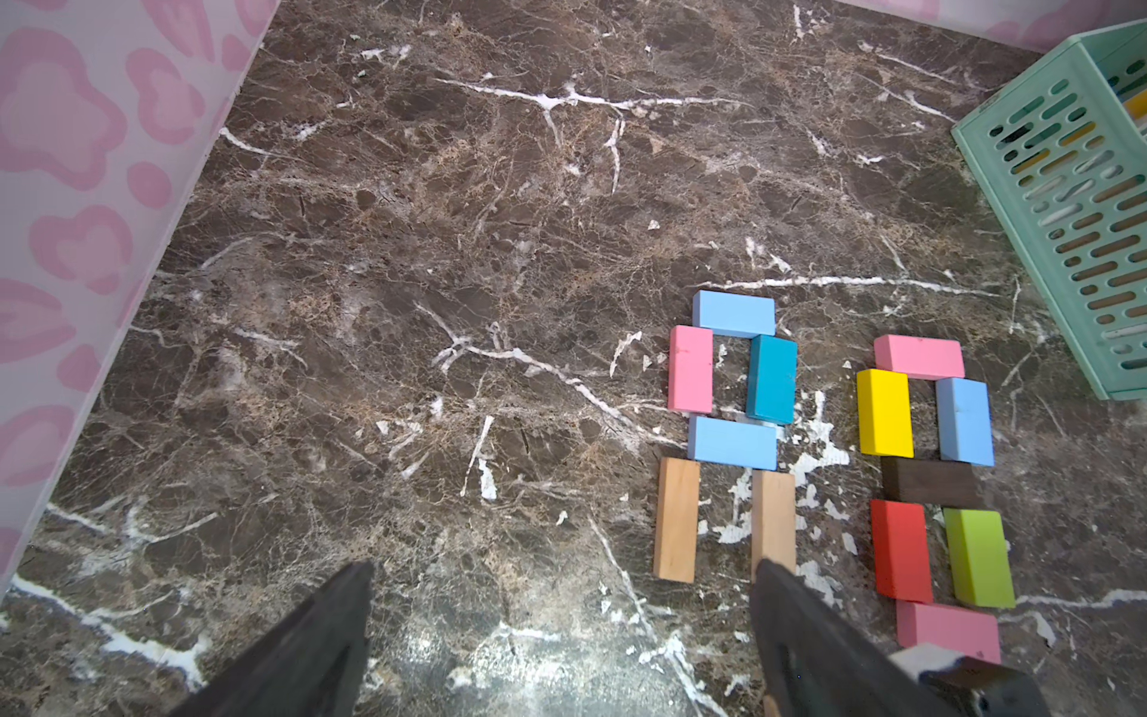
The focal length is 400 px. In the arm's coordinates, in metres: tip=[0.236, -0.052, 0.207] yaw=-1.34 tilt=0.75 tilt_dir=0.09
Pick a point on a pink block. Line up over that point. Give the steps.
Pink block: pixel (929, 359)
Spot straight below the gripper: (526, 512)
Error right in the image: about 0.315 m
Error up in the image: about 0.105 m
Image right, in the arm's axes = (cos(yaw), sin(yaw)) = (cos(-1.34), sin(-1.34)) = (0.229, -0.973)
Image up, in the arm's axes = (-sin(yaw), cos(yaw)) = (0.973, 0.229)
Move = error right * image right + error up * image up = 0.315 * (0.229, -0.973) + 0.105 * (0.973, 0.229) = (0.174, -0.282) m
Target = tip + move = (0.236, -0.052) + (0.174, -0.282) = (0.410, -0.334) m
Length of the move = sqrt(0.174^2 + (-0.282)^2) = 0.331 m
Lined up already (within 0.02 m)? 0.331 >= 0.02, so no
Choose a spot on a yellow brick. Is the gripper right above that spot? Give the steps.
Yellow brick: pixel (882, 386)
Spot straight below the gripper: (526, 512)
Error right in the image: about 0.270 m
Error up in the image: about 0.084 m
Image right, in the arm's axes = (cos(yaw), sin(yaw)) = (cos(-1.34), sin(-1.34)) = (0.229, -0.973)
Image up, in the arm's axes = (-sin(yaw), cos(yaw)) = (0.973, 0.229)
Move = error right * image right + error up * image up = 0.270 * (0.229, -0.973) + 0.084 * (0.973, 0.229) = (0.144, -0.243) m
Target = tip + move = (0.236, -0.052) + (0.144, -0.243) = (0.380, -0.295) m
Length of the move = sqrt(0.144^2 + (-0.243)^2) = 0.282 m
Lined up (within 0.02 m)? 0.282 >= 0.02, so no
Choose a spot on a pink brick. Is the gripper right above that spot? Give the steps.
Pink brick: pixel (690, 342)
Spot straight below the gripper: (526, 512)
Error right in the image: about 0.122 m
Error up in the image: about 0.114 m
Image right, in the arm's axes = (cos(yaw), sin(yaw)) = (cos(-1.34), sin(-1.34)) = (0.229, -0.973)
Image up, in the arm's axes = (-sin(yaw), cos(yaw)) = (0.973, 0.229)
Move = error right * image right + error up * image up = 0.122 * (0.229, -0.973) + 0.114 * (0.973, 0.229) = (0.139, -0.093) m
Target = tip + move = (0.236, -0.052) + (0.139, -0.093) = (0.375, -0.145) m
Length of the move = sqrt(0.139^2 + (-0.093)^2) = 0.167 m
Lined up (within 0.02 m)? 0.167 >= 0.02, so no
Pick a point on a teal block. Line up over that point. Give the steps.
Teal block: pixel (774, 352)
Spot straight below the gripper: (526, 512)
Error right in the image: about 0.188 m
Error up in the image: about 0.108 m
Image right, in the arm's axes = (cos(yaw), sin(yaw)) = (cos(-1.34), sin(-1.34)) = (0.229, -0.973)
Image up, in the arm's axes = (-sin(yaw), cos(yaw)) = (0.973, 0.229)
Move = error right * image right + error up * image up = 0.188 * (0.229, -0.973) + 0.108 * (0.973, 0.229) = (0.148, -0.158) m
Target = tip + move = (0.236, -0.052) + (0.148, -0.158) = (0.384, -0.210) m
Length of the move = sqrt(0.148^2 + (-0.158)^2) = 0.216 m
Lined up already (within 0.02 m)? 0.216 >= 0.02, so no
